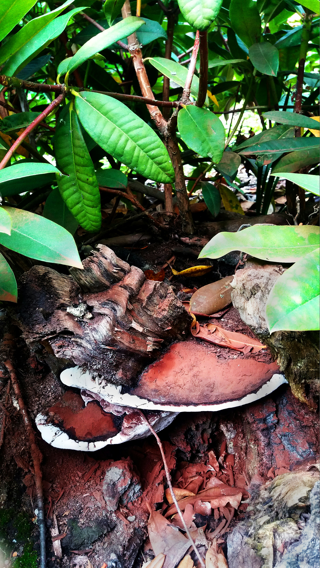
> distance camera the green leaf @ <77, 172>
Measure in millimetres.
449mm
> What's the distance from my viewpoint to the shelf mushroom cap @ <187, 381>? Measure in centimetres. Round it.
45cm
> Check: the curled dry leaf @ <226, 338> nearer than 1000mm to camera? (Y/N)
Y
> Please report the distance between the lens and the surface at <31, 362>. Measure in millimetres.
557mm
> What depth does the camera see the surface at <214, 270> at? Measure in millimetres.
616mm
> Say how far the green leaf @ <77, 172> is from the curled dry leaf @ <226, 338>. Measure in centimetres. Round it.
26cm
